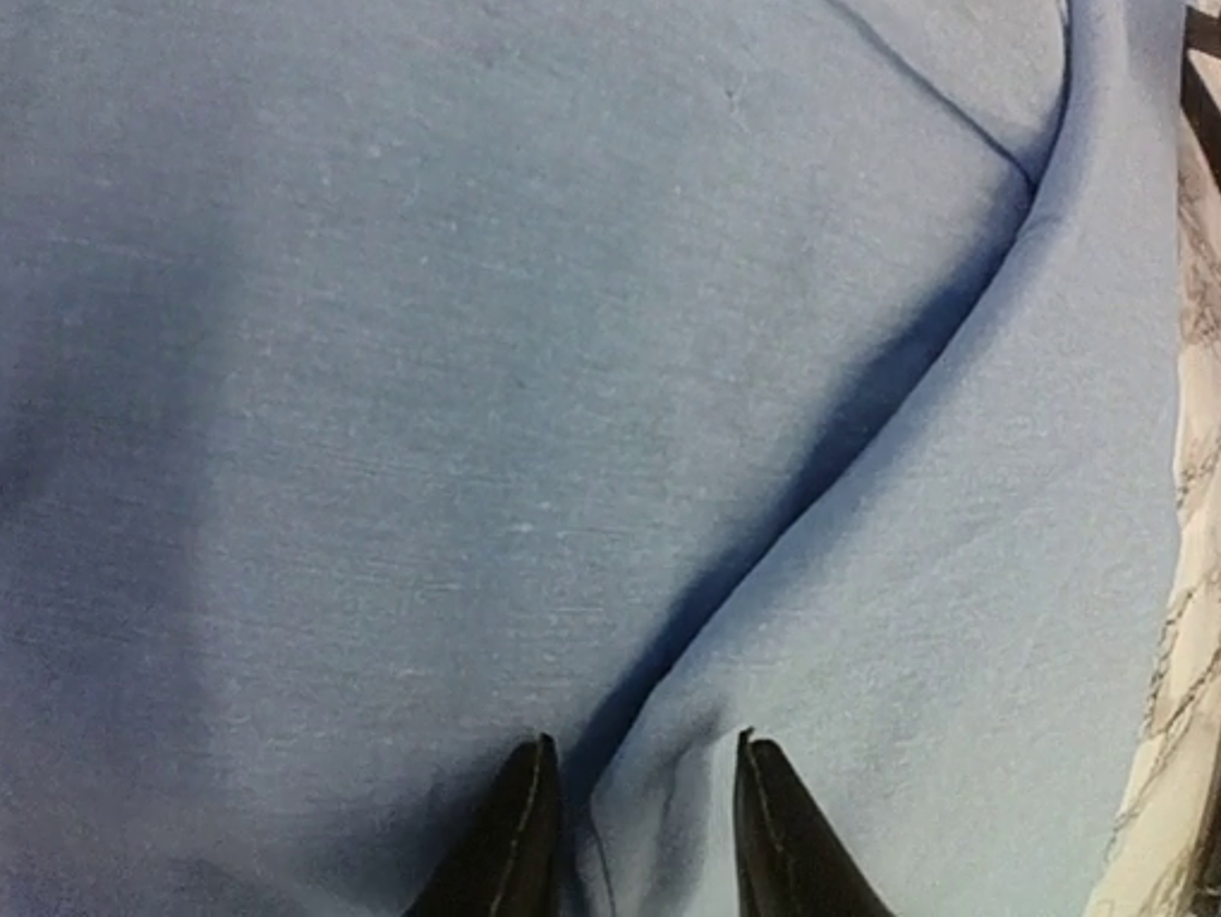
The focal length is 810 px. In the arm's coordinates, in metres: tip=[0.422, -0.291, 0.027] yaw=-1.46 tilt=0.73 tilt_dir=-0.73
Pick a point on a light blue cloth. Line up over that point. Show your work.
Light blue cloth: pixel (506, 252)
Where the gripper would land: (607, 751)
Offset right in the picture ≈ -0.013 m
Offset up in the picture ≈ 0.067 m
Picture right, in the arm's axes = (cos(yaw), sin(yaw)) = (cos(-1.46), sin(-1.46)) = (0.111, -0.994)
Picture up, in the arm's axes = (-sin(yaw), cos(yaw)) = (0.994, 0.111)
Move = offset right * picture right + offset up * picture up = -0.013 * (0.111, -0.994) + 0.067 * (0.994, 0.111) = (0.065, 0.020) m
Target = tip + move = (0.422, -0.291) + (0.065, 0.020) = (0.487, -0.271) m
Distance to move = sqrt(0.065^2 + 0.020^2) = 0.068 m
Already lined up (within 0.02 m)? 0.068 >= 0.02, so no
